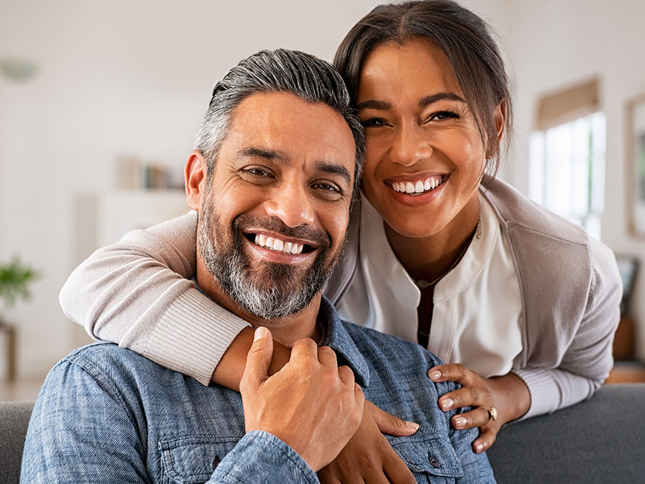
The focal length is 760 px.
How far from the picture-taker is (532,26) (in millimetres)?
6448

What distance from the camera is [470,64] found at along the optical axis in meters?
1.49

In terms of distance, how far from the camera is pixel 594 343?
6.01 ft

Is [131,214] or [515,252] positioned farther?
[131,214]

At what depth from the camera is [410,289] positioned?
171cm

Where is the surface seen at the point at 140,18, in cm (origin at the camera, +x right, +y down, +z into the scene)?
(-168, -206, 699)

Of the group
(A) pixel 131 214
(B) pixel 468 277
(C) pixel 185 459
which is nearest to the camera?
(C) pixel 185 459

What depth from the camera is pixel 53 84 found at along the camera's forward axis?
22.2 ft

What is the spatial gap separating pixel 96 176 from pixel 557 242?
595 centimetres

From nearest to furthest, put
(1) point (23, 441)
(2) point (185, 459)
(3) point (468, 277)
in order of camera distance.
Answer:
(2) point (185, 459), (1) point (23, 441), (3) point (468, 277)

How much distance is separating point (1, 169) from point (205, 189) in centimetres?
587

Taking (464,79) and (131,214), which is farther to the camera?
(131,214)

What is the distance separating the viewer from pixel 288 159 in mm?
1341

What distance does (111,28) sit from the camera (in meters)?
6.92

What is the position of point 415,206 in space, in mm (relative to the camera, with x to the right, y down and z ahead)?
(183, -70, 1512)

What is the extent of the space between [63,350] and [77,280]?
585 cm

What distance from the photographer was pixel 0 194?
6653 mm

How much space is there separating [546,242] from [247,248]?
704 mm

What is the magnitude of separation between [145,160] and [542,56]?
3670 mm

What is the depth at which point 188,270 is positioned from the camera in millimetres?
1558

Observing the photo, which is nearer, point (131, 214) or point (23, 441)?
point (23, 441)

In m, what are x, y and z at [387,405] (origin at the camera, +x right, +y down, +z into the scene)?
(0.12, 0.31, 1.47)

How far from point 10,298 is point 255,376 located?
5.63 meters
